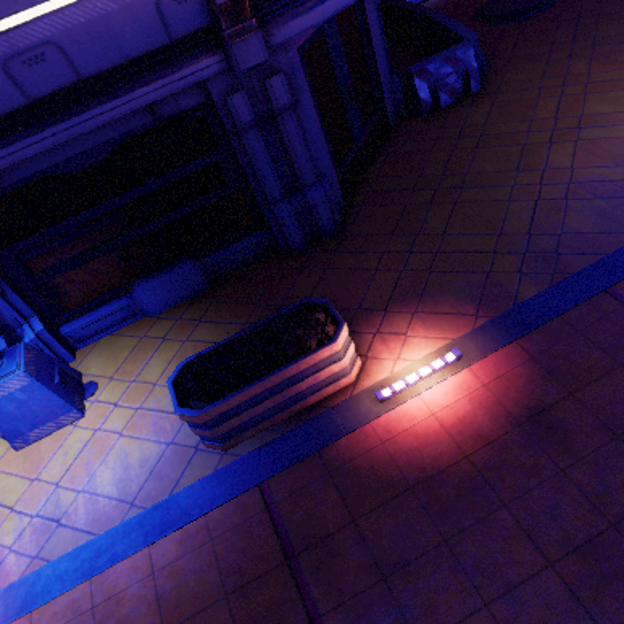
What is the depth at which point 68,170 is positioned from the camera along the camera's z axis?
7906 mm

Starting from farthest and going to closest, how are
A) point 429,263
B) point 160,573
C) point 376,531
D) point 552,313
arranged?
point 429,263 → point 552,313 → point 160,573 → point 376,531

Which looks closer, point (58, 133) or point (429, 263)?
point (58, 133)

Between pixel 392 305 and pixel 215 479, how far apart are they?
3401mm

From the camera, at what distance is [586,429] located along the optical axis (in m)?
5.06

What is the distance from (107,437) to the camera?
739cm

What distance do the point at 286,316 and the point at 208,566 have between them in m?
3.12

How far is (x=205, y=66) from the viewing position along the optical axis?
7017 mm

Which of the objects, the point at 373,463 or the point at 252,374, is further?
the point at 252,374

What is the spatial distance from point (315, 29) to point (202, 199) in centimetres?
313

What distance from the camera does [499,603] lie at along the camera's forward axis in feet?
13.6

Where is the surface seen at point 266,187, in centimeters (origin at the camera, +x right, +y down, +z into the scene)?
(-65, -189, 864)

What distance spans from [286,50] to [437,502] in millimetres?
6554

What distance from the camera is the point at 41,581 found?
597 centimetres

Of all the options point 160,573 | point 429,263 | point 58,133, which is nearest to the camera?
point 160,573

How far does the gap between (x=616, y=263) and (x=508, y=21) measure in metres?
9.94

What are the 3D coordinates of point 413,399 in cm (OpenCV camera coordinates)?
(126, 109, 612)

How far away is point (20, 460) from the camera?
764 centimetres

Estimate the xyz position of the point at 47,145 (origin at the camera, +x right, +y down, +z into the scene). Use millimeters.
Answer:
(-3081, -1898, 6913)

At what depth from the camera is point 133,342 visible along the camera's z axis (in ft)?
29.0

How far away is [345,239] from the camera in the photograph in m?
9.08

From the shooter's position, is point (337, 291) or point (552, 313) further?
point (337, 291)

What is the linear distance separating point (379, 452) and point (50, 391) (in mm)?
4775
